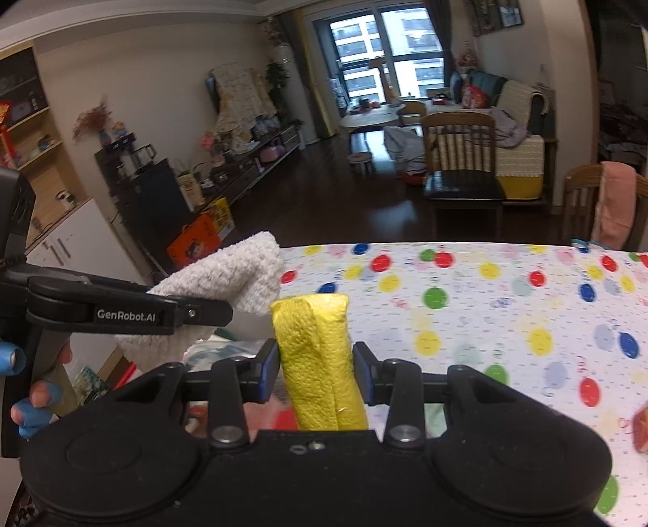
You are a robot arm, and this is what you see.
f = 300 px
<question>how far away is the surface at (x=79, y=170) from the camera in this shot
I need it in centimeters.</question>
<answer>Estimated at 163.1 centimeters.</answer>
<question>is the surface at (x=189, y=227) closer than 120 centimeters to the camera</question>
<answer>No</answer>
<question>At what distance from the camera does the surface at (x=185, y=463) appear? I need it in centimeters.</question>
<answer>Looks like 4.4 centimeters.</answer>
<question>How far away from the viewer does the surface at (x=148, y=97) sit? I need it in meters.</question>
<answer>2.109 meters or so.</answer>
